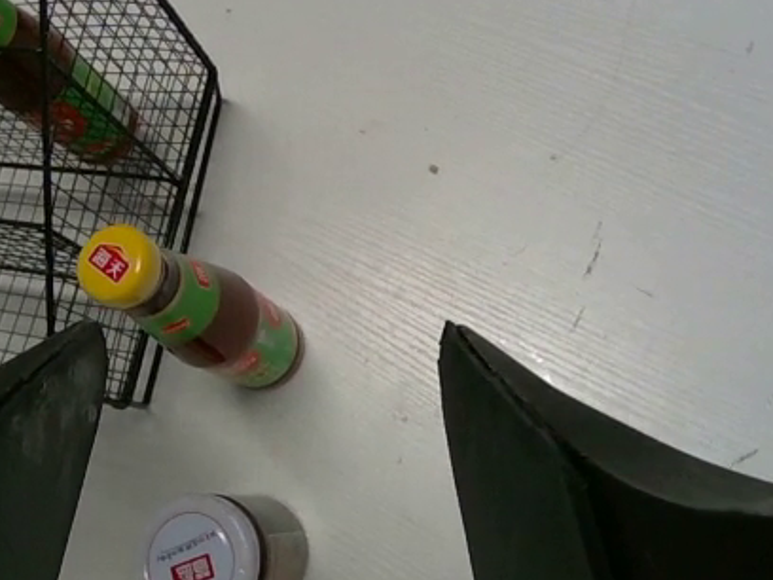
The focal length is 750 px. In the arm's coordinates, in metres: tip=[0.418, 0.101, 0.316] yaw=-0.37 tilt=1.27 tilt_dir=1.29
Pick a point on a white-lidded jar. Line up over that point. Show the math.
White-lidded jar: pixel (224, 558)
Spot straight below the gripper: (438, 473)
Offset right in the image ≈ -0.090 m
Offset up in the image ≈ -0.045 m
Image right, in the arm's axes = (cos(yaw), sin(yaw)) = (cos(-0.37), sin(-0.37)) = (0.932, -0.362)
Image up, in the arm's axes = (-sin(yaw), cos(yaw)) = (0.362, 0.932)
Move = offset right × image right + offset up × image up = -0.090 × (0.932, -0.362) + (-0.045) × (0.362, 0.932) = (-0.100, -0.009) m
Target = tip + move = (0.418, 0.101) + (-0.100, -0.009) = (0.318, 0.092) m
Length of the move = √((-0.100)² + (-0.009)²) = 0.100 m
Lined up before moving (within 0.02 m)? 0.100 ≥ 0.02, so no
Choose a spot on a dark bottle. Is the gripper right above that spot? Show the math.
Dark bottle: pixel (186, 302)
Spot straight below the gripper: (438, 473)
Offset right in the image ≈ -0.089 m
Offset up in the image ≈ 0.061 m
Image right, in the arm's axes = (cos(yaw), sin(yaw)) = (cos(-0.37), sin(-0.37)) = (0.932, -0.362)
Image up, in the arm's axes = (-sin(yaw), cos(yaw)) = (0.362, 0.932)
Move = offset right × image right + offset up × image up = -0.089 × (0.932, -0.362) + 0.061 × (0.362, 0.932) = (-0.061, 0.089) m
Target = tip + move = (0.418, 0.101) + (-0.061, 0.089) = (0.357, 0.190) m
Length of the move = √((-0.061)² + 0.089²) = 0.108 m
Lined up (within 0.02 m)? 0.108 ≥ 0.02, so no
